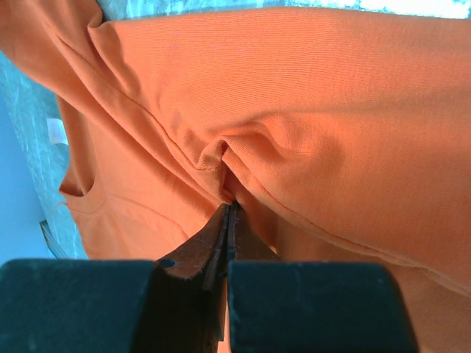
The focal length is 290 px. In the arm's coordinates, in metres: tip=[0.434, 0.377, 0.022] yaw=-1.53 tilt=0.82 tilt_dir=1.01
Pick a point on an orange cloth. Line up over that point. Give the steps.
Orange cloth: pixel (324, 119)
Where the gripper would land: (231, 210)
Gap right in the picture ≈ 0.047 m
Gap up in the picture ≈ 0.056 m
Picture right, in the arm's axes = (cos(yaw), sin(yaw)) = (cos(-1.53), sin(-1.53)) = (0.041, -0.999)
Picture up, in the arm's axes = (-sin(yaw), cos(yaw)) = (0.999, 0.041)
Move = gap right × picture right + gap up × picture up = 0.047 × (0.041, -0.999) + 0.056 × (0.999, 0.041) = (0.058, -0.045) m
New position = tip + move = (0.434, 0.377) + (0.058, -0.045) = (0.492, 0.332) m
Distance to move = √(0.058² + (-0.045)²) = 0.073 m
Lined up to begin with (within 0.02 m)? 0.073 ≥ 0.02, so no
